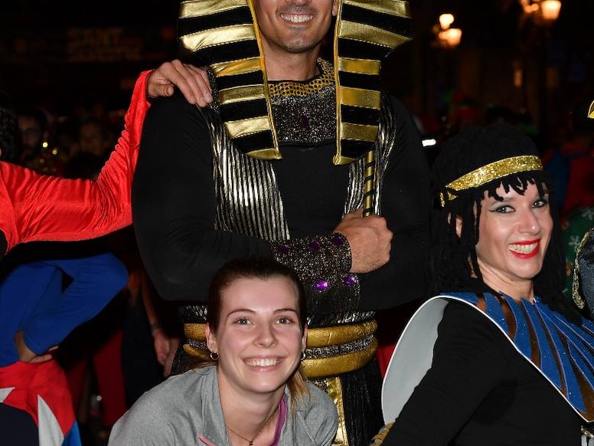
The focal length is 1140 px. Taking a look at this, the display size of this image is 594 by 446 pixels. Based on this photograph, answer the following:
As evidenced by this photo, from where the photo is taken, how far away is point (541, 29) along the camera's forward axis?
66.5 ft

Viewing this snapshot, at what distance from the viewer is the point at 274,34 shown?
3.32 metres

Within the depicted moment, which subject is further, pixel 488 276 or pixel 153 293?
pixel 153 293

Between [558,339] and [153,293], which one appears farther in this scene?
[153,293]

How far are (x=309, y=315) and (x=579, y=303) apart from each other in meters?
0.95

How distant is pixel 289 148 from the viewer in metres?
3.29

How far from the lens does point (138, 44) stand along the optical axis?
34.2 m

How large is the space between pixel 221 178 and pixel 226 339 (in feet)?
1.56

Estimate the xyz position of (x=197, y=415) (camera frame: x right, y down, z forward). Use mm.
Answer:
(-265, 516, 3062)

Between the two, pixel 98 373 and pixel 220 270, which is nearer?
pixel 220 270

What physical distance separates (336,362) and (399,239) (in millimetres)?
395

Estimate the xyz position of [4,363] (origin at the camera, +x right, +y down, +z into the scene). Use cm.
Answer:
(-117, 57, 463)

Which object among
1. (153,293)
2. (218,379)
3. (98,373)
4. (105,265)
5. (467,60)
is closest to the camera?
(218,379)

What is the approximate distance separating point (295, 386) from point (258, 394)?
5.2 inches

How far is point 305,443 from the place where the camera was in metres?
3.10

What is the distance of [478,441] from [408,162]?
94 cm

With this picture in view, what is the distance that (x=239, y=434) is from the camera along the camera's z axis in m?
3.13

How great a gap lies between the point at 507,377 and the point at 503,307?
180 millimetres

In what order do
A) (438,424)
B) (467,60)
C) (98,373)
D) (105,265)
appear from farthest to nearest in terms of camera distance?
1. (467,60)
2. (98,373)
3. (105,265)
4. (438,424)

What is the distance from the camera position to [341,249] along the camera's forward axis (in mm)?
3101

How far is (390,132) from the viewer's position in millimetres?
3425

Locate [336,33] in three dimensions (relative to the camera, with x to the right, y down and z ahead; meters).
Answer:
(0.12, -0.57, 3.44)

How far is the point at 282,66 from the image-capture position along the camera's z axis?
3.39m
